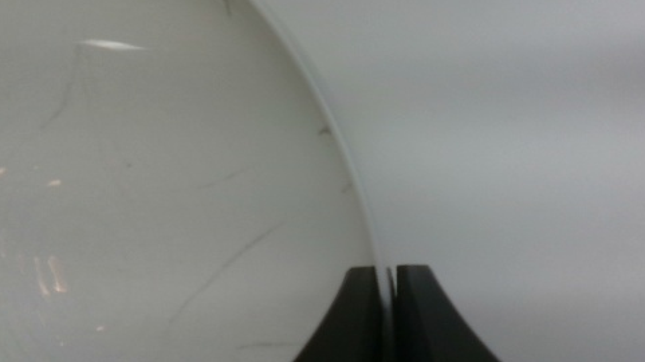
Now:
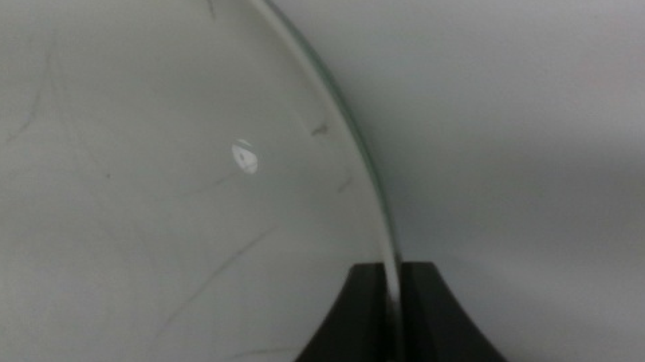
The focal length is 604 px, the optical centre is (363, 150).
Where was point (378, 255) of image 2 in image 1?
moved
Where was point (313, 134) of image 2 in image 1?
moved
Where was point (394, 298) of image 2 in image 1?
on the gripper
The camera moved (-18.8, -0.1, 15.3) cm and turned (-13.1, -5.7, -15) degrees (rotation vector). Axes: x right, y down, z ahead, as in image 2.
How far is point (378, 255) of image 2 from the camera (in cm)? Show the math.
In image 1: it moved, so can't triangulate
Depth by eye ≈ 11.6 cm
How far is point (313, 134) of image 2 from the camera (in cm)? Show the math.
In image 1: it moved, so can't triangulate
Depth by eye ≈ 11.2 cm
